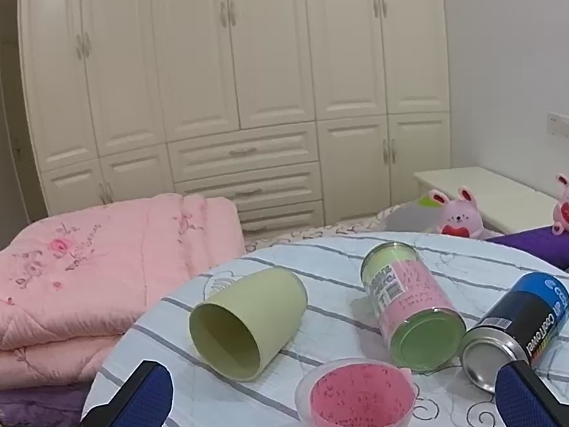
the pale green cup @ x=270, y=298 overall length ... 11.7cm
the pale green cup @ x=270, y=298 to the black-and-blue can @ x=524, y=321 dist ... 21.1cm
the pale green cup @ x=270, y=298 aperture needed ... 7.1cm
the black-and-blue can distance from viewpoint ... 27.0cm
